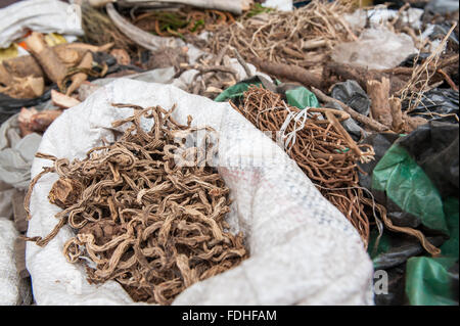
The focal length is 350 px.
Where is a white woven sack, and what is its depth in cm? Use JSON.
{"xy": [260, 211], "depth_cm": 42.6}
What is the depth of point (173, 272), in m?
0.447
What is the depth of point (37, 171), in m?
0.596
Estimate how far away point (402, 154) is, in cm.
46.4
